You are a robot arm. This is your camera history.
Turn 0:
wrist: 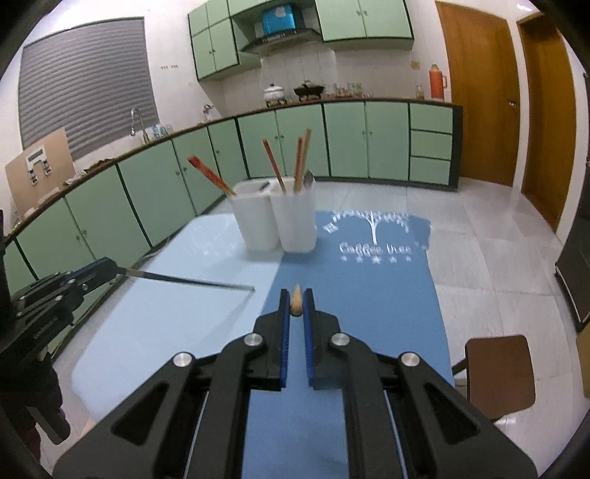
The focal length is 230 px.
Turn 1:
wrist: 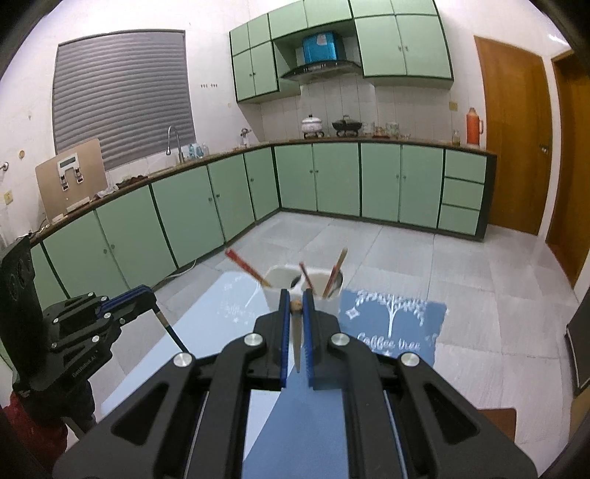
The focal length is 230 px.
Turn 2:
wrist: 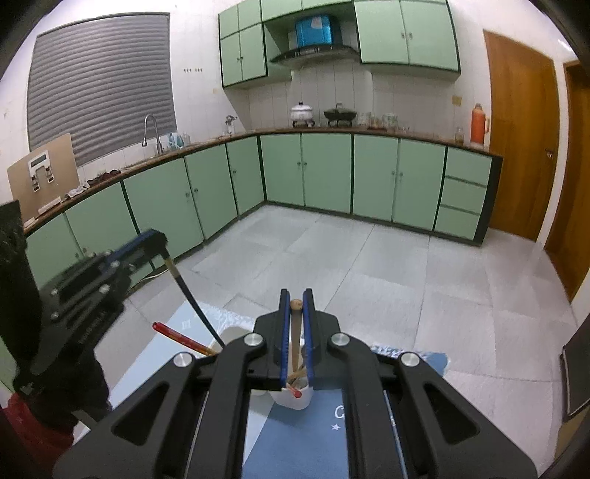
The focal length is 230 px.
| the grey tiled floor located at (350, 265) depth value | 1.42 m |
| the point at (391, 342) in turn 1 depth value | 0.39 m |
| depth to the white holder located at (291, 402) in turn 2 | 0.28 m |
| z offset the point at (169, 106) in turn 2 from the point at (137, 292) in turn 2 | 0.32 m |
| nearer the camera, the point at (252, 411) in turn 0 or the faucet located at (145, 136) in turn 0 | the point at (252, 411) in turn 0 |
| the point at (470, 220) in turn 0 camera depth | 1.25 m |
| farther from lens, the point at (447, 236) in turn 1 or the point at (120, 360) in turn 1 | the point at (447, 236) in turn 1 |
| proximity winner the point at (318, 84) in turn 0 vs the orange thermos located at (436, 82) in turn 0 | the orange thermos located at (436, 82) in turn 0 |
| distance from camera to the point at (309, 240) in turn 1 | 1.88 m |
